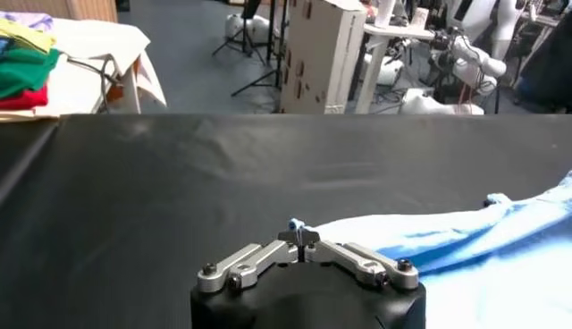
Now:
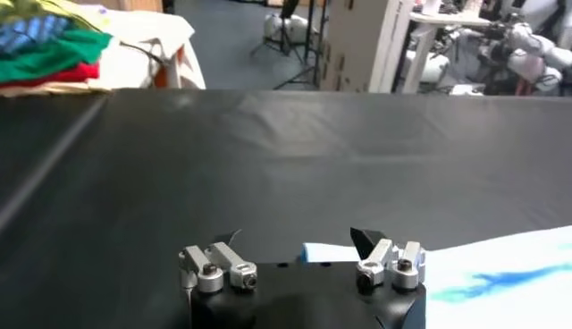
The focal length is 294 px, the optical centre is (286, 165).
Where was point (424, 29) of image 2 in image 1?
[377, 40]
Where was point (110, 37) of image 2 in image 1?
[57, 54]
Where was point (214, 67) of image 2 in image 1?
[173, 69]
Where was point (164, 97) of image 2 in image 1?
[118, 124]
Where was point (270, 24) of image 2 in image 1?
[231, 24]
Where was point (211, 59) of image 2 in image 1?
[170, 60]
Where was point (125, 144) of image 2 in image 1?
[79, 179]
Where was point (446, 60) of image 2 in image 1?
[400, 64]
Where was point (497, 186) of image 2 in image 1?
[430, 206]
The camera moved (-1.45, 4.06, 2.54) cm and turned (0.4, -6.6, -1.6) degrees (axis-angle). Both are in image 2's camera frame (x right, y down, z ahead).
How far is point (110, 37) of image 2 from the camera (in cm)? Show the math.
In image 1: (57, 54)
Lens distortion: small
With the camera's turn undone = (57, 54) rotated by (-0.4, 6.6, 1.6) degrees = (110, 59)
Disparity in y = 59 - 37 = 22 px
Pixels from centre = 59 - 165 = -106 px
Depth = (focal length × move down - pixels from centre × move ahead) / disparity = (294 × 4.06 - (-106) × 2.54) / 22 = (1193.64 - (-269.24)) / 22 = 1462.88 / 22 = 66.5 cm
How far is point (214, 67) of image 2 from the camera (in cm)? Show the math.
In image 1: (173, 69)
Lens distortion: small
With the camera's turn undone = (173, 69) rotated by (-0.4, 6.6, 1.6) degrees = (213, 72)
Disparity in y = 72 - 67 = 5 px, too small to triangulate
Depth ≈ 276.4 cm
